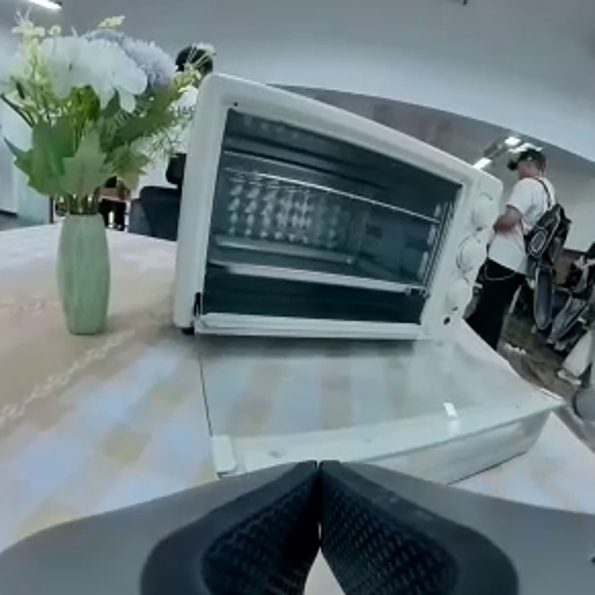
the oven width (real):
26.7 centimetres.
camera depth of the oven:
34.8 centimetres.
